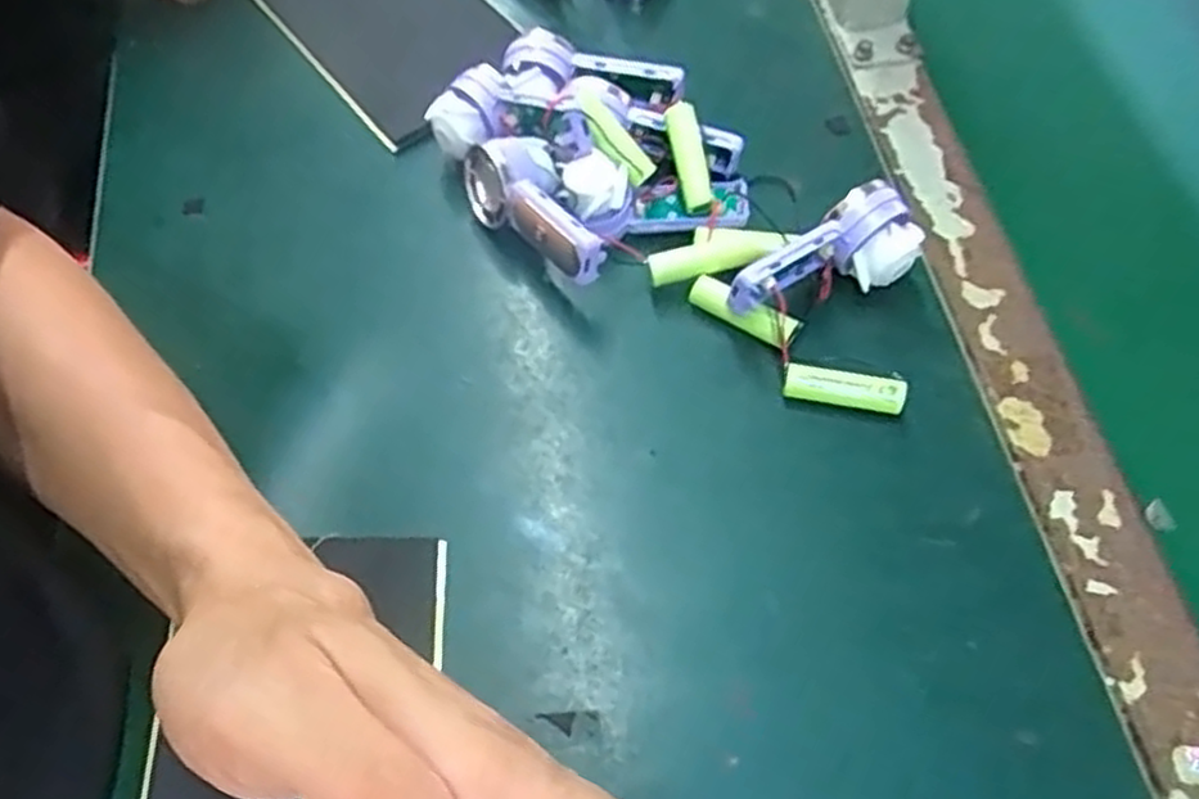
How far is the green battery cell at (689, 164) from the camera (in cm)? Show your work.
Endpoints: (677, 101), (702, 213)
Actual span: about 5.4 cm
Apparent span = sqrt((702 - 677)^2 + (213 - 101)^2) = 115 px
Focal length: about 900 px
Distance = focal length * actual span / apparent span = 900 * 5.4 / 115 = 42.3 cm
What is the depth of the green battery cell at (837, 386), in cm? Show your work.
Endpoints: (783, 380), (907, 399)
Actual span: about 5.3 cm
Apparent span = sqrt((907 - 783)^2 + (399 - 380)^2) = 125 px
Distance = focal length * actual span / apparent span = 900 * 5.3 / 125 = 38.2 cm
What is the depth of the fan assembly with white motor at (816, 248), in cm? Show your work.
Endpoints: (737, 313), (901, 194)
Actual span: about 8.9 cm
Apparent span = sqrt((901 - 737)^2 + (313 - 194)^2) = 203 px
Distance = focal length * actual span / apparent span = 900 * 8.9 / 203 = 39.5 cm
